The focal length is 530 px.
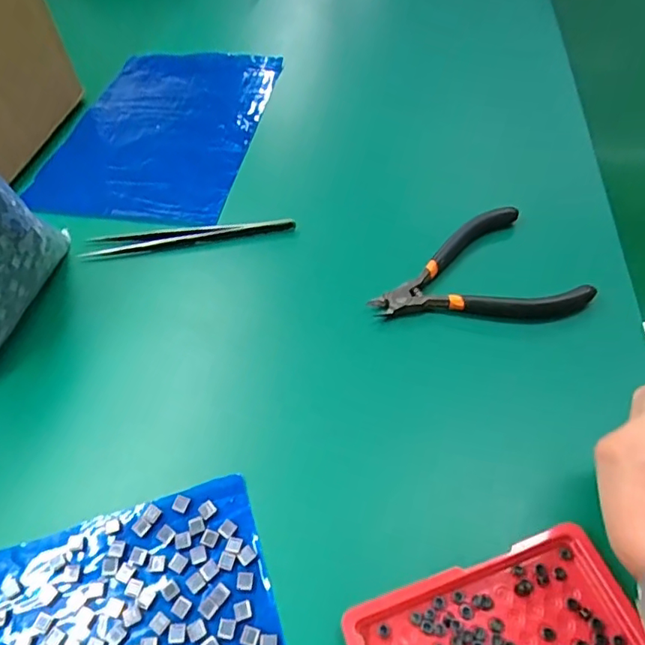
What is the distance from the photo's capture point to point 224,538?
0.220m

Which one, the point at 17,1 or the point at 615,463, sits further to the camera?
the point at 17,1

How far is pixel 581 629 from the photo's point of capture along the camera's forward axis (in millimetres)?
194

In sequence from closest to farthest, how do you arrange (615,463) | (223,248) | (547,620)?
1. (615,463)
2. (547,620)
3. (223,248)

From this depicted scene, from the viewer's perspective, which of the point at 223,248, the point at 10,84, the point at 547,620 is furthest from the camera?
the point at 10,84

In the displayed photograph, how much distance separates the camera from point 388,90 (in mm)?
465

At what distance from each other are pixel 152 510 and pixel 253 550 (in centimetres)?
4.7

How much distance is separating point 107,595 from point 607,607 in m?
0.190

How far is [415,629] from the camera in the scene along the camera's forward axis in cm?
19.7

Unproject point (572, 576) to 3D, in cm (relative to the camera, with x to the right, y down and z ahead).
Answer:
(9.6, 9.8, 20.5)

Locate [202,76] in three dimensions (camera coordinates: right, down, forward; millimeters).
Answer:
(-107, -220, 475)

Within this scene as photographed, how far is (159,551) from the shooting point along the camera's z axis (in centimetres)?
21.9

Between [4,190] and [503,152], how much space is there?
42.3 centimetres

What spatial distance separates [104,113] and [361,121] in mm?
254

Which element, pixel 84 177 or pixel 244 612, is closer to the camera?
pixel 244 612

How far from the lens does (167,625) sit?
20.2cm

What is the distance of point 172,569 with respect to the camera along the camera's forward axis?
214 millimetres

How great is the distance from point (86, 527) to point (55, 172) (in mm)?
277

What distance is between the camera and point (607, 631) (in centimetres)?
19.3

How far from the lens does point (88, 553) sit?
0.719 feet

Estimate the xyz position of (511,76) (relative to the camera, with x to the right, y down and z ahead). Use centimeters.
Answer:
(13.5, -17.6, 38.0)

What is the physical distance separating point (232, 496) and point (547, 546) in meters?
0.131
